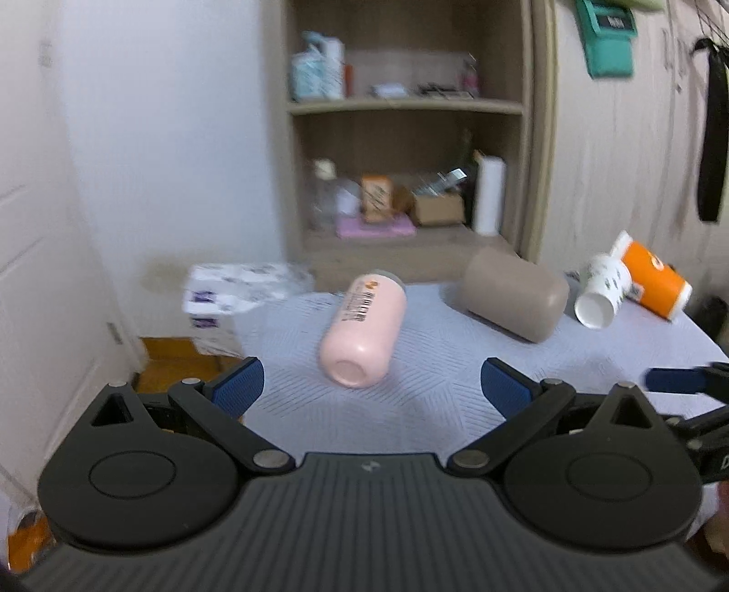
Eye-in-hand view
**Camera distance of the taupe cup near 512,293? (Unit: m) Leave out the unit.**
0.316

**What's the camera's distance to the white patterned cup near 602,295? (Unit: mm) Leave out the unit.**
316

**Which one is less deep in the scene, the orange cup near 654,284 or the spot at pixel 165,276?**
orange cup near 654,284

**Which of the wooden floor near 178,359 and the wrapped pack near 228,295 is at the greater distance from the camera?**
wooden floor

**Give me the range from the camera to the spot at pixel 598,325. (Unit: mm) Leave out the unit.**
338

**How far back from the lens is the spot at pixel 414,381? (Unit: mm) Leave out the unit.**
295

